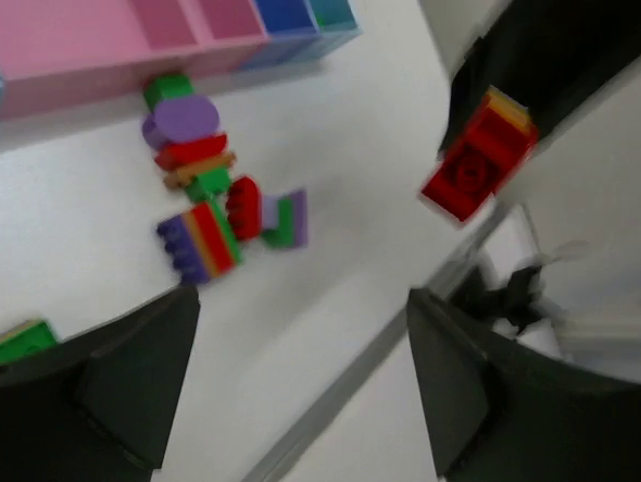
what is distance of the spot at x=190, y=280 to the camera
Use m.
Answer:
0.370 metres.
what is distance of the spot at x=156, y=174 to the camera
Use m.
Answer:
0.382 metres.
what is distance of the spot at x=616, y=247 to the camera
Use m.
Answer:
0.500 metres.
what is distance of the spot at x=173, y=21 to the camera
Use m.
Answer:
0.357 metres.
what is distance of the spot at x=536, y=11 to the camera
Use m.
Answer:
0.225 metres.
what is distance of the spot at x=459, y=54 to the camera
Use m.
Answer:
0.833 metres.
